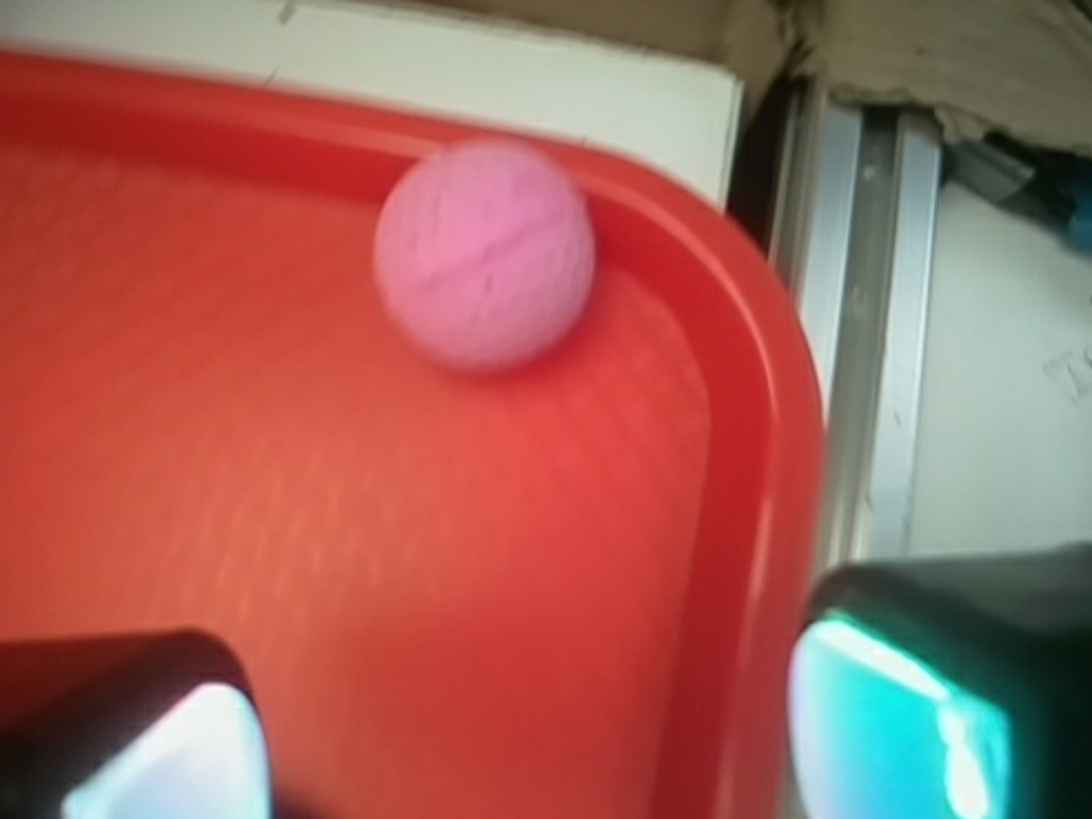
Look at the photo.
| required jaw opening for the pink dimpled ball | 3.9 centimetres |
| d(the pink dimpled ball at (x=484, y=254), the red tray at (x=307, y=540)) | 7.0 centimetres |
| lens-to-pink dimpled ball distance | 12.1 centimetres |
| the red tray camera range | 14.8 centimetres |
